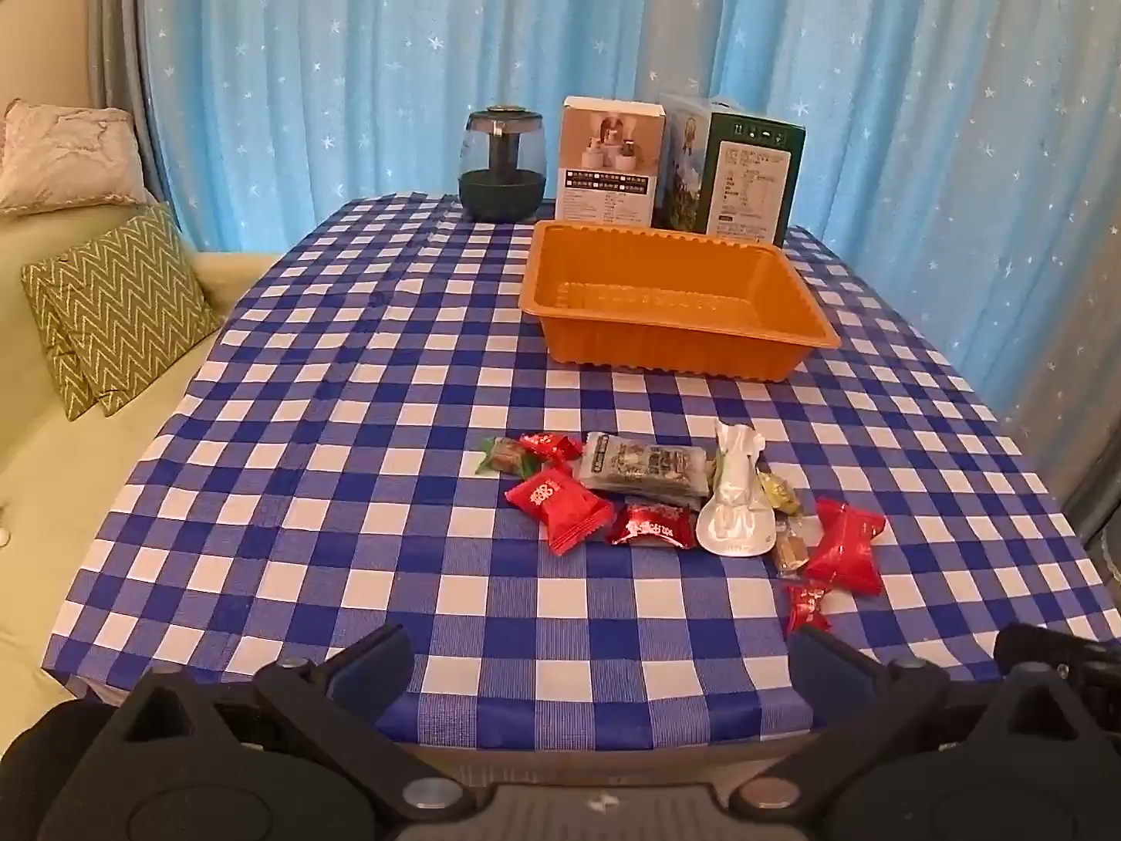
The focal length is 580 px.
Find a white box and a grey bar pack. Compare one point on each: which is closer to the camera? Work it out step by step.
White box: pixel (610, 163), depth ≈ 67.7 cm
Grey bar pack: pixel (645, 467), depth ≈ 37.9 cm
Comparison: 37.9 < 67.7
Closer to the camera: grey bar pack
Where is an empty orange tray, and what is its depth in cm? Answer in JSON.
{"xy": [680, 340], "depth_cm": 46.5}
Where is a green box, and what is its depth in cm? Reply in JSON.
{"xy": [741, 174], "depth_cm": 61.8}
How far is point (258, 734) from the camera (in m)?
0.075
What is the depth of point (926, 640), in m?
0.314
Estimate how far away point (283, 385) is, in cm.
44.1
